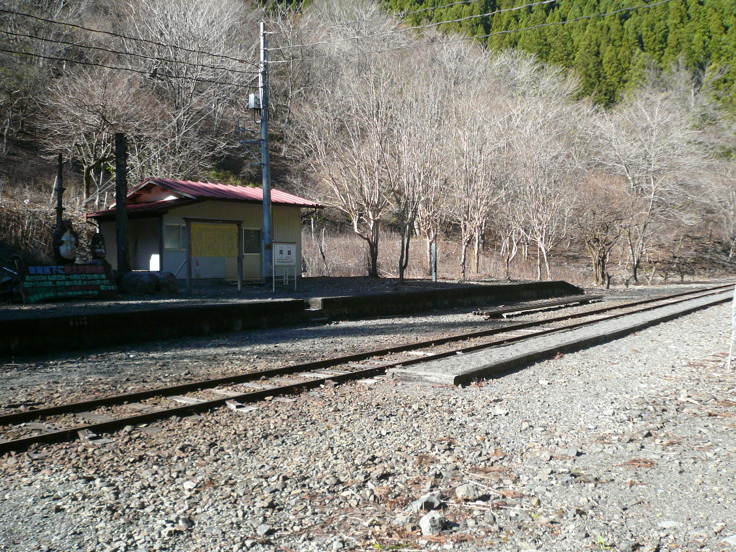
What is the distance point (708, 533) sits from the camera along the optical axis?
3987 mm

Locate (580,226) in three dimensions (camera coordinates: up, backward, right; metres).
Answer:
(2.72, -34.39, 11.55)

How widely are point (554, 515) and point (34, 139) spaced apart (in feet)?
125

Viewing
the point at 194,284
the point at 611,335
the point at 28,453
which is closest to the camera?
the point at 28,453

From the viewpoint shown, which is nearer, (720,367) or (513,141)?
(720,367)

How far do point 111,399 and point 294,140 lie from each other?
33.3m

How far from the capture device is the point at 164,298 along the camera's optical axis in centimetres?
1782

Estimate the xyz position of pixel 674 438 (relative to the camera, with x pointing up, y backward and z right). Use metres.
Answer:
(-1.54, -5.98, 2.90)

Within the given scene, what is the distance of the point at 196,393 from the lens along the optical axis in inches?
316

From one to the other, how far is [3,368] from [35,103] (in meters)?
29.2

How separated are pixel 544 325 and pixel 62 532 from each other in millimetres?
13159

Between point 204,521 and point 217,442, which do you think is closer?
point 204,521

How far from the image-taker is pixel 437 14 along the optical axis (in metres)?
65.8

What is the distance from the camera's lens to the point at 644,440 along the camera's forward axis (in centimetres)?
593

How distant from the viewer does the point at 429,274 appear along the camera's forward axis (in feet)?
110

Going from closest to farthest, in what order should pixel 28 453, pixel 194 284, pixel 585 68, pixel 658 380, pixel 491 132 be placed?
pixel 28 453 → pixel 658 380 → pixel 194 284 → pixel 491 132 → pixel 585 68

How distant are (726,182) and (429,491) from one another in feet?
160

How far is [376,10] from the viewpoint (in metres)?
50.4

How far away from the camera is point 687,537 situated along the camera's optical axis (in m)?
3.94

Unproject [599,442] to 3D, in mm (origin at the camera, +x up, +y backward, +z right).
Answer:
(-1536, -5874, 2141)

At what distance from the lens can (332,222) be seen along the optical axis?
41.5 metres

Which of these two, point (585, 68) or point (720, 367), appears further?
point (585, 68)

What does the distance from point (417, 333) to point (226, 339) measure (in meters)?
4.15
